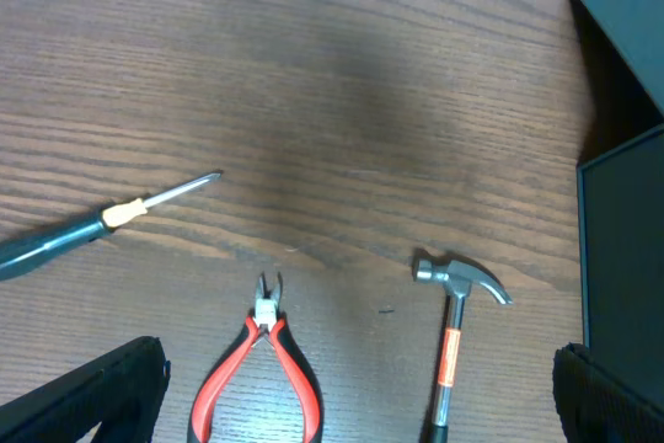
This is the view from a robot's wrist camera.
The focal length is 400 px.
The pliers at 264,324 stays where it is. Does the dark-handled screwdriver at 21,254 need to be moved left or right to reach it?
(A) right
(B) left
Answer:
(A)
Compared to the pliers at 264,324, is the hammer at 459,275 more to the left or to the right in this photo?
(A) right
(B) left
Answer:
(A)
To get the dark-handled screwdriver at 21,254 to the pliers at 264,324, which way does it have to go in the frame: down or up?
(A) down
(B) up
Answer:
(A)
